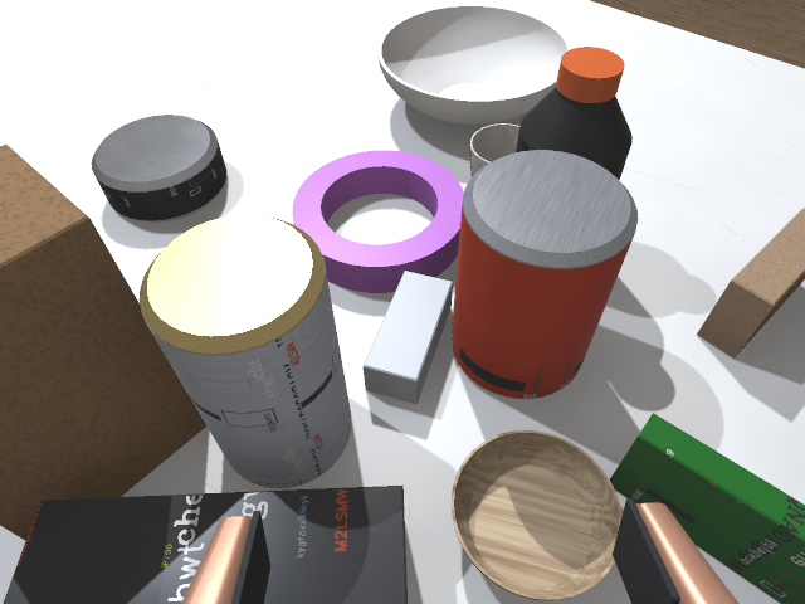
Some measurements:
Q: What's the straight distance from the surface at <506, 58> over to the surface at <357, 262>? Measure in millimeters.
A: 272 mm
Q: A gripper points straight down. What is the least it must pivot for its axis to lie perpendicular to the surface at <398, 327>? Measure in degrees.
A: 0°
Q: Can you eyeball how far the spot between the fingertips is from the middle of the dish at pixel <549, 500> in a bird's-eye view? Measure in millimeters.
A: 68 mm
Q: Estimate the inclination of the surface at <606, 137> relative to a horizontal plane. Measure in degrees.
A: 57°
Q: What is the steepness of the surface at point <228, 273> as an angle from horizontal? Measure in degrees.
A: 0°
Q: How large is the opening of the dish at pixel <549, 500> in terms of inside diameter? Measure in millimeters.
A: 70 mm
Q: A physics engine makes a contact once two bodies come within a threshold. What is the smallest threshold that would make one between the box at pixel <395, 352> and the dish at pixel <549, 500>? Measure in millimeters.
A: 44 mm
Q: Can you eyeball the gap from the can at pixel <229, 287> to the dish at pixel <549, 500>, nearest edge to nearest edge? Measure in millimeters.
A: 57 mm
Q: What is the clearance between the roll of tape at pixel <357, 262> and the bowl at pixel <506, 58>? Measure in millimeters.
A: 41 mm
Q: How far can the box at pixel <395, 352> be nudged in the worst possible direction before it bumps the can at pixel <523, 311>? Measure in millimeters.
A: 5 mm
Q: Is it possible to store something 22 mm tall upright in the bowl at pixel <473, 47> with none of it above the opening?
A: yes
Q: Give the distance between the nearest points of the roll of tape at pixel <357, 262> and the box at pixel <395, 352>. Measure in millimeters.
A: 6 mm
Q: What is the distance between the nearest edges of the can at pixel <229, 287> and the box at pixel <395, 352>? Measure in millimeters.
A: 12 mm
